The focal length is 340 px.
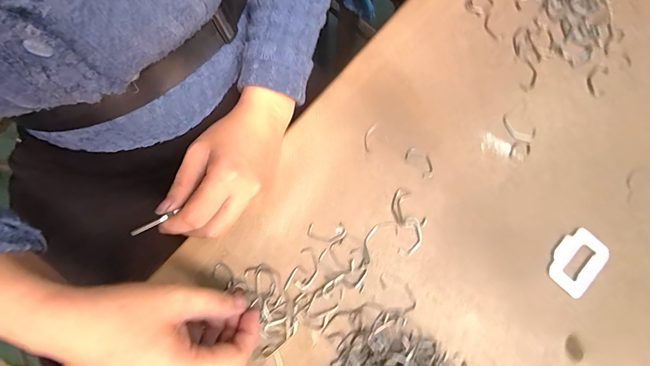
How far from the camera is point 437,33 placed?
0.343 meters

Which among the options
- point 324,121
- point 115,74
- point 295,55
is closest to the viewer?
point 115,74

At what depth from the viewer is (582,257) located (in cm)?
30.8

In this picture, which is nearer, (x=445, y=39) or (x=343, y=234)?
(x=343, y=234)

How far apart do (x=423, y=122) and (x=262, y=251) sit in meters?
0.196

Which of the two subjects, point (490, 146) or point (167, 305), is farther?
point (490, 146)

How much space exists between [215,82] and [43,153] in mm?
218

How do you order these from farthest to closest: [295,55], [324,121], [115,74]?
1. [324,121]
2. [295,55]
3. [115,74]

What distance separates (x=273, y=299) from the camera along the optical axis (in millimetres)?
294

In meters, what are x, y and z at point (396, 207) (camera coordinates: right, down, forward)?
(0.066, 0.023, 0.311)

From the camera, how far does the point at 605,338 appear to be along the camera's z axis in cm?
30.1

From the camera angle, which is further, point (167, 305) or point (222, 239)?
point (222, 239)

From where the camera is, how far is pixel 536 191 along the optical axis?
321 mm

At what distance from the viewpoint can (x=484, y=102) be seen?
332 mm

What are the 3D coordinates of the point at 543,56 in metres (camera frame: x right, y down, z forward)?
(0.222, -0.128, 0.340)

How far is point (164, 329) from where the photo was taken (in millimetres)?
202

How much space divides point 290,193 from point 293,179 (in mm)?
14

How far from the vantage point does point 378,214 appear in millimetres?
310

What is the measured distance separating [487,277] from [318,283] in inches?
6.00

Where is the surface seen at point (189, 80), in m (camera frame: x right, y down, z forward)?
(-0.117, -0.088, 0.287)

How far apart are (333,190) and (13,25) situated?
234 millimetres

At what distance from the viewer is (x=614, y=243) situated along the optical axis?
1.033 ft

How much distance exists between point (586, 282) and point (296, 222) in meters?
0.267
